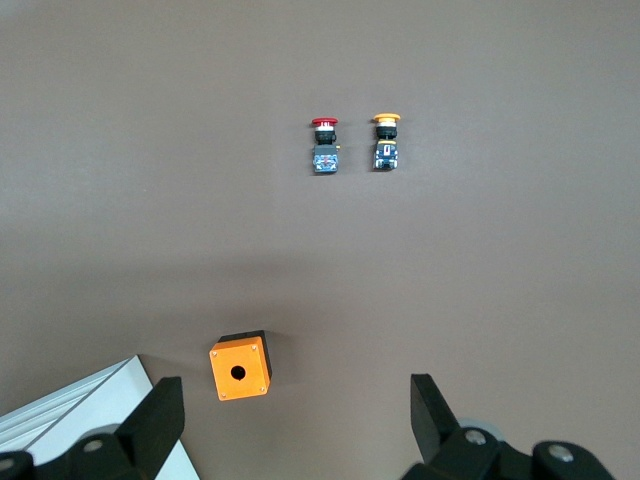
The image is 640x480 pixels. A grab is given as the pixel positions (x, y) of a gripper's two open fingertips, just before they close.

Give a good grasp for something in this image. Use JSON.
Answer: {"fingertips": [[308, 146], [343, 145]]}

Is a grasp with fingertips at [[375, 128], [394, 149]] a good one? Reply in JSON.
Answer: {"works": false, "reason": "finger_hits_object"}

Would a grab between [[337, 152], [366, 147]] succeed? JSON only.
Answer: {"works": false, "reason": "misses"}

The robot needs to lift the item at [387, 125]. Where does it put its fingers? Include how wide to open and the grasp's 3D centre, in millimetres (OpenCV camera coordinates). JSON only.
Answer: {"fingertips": [[369, 142], [400, 143]], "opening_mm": 47, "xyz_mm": [93, -147, 574]}

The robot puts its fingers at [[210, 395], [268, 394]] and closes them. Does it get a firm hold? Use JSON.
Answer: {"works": false, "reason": "slips"}

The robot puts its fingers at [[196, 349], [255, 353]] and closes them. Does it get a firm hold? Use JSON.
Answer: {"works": false, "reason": "finger_hits_object"}

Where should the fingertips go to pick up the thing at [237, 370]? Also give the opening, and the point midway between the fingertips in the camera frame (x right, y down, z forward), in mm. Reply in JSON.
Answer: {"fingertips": [[210, 345], [269, 348]], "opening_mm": 90, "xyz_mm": [-125, 160, 588]}

